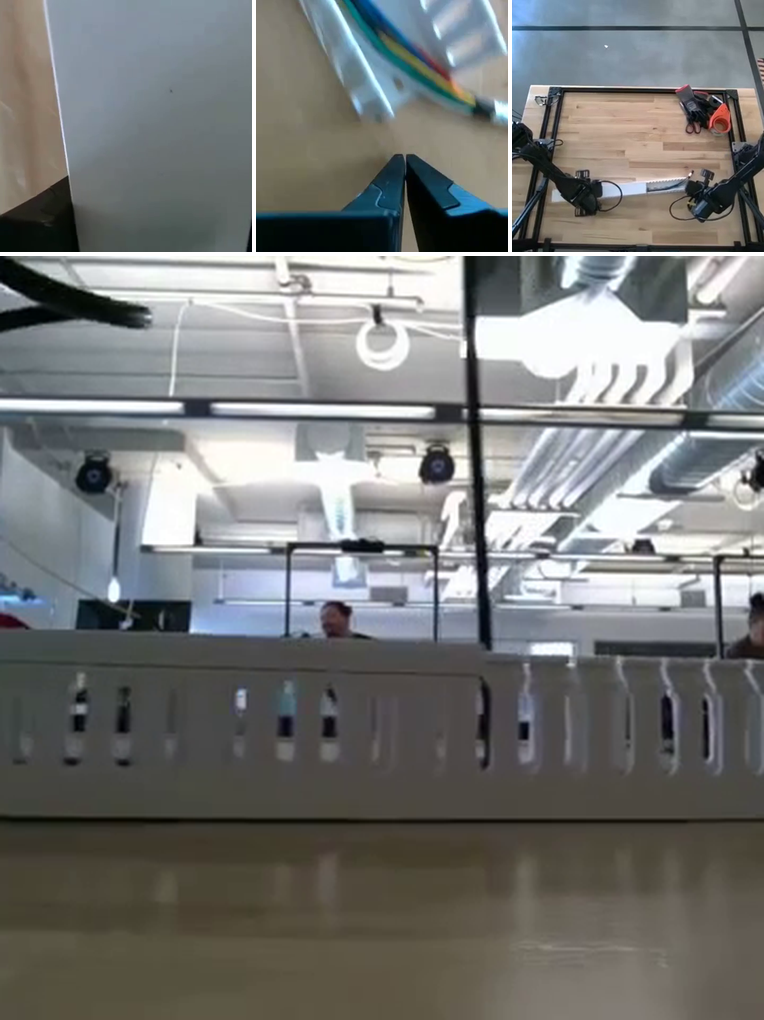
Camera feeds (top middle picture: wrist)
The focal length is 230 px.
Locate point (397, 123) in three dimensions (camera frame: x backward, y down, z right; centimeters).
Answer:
(-11.5, -0.1, 0.8)

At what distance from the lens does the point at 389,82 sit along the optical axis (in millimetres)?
114

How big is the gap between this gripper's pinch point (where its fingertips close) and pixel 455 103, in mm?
41

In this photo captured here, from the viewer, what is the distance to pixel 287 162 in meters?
0.105

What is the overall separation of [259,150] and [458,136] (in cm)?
9.8

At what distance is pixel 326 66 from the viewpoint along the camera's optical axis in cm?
10.9

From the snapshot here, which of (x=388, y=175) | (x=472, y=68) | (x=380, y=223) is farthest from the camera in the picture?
(x=472, y=68)

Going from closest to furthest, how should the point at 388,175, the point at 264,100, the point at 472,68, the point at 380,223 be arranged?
the point at 380,223, the point at 388,175, the point at 264,100, the point at 472,68

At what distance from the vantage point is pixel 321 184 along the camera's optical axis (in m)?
0.107

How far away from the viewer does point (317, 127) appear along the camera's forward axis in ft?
0.353

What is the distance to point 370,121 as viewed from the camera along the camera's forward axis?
4.43 inches

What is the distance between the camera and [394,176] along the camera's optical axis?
0.079 metres

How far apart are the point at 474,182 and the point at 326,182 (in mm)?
79

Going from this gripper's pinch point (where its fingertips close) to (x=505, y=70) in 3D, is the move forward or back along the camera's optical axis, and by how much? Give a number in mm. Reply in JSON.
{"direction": "forward", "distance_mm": 19}

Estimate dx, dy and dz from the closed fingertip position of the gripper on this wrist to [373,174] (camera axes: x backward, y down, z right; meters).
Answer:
(-0.003, 0.005, -0.016)

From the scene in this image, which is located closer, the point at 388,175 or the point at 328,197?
the point at 388,175

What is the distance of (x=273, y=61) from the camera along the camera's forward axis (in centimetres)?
10.4

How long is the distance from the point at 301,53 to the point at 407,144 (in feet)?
0.221

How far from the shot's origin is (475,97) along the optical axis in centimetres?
12.2

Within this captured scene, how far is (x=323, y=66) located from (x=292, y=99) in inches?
0.84

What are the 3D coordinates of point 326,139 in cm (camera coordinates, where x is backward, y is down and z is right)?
(-10.8, 0.6, -2.6)

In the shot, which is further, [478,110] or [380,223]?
[478,110]

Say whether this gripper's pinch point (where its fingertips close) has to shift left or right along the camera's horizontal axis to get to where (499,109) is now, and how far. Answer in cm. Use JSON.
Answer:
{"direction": "right", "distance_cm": 5.3}

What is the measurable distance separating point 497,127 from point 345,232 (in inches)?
4.63

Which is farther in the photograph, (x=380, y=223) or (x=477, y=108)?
(x=477, y=108)

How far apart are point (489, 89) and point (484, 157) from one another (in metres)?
0.039

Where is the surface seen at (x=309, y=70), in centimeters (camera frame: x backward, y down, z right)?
(-10.8, -2.6, -3.4)
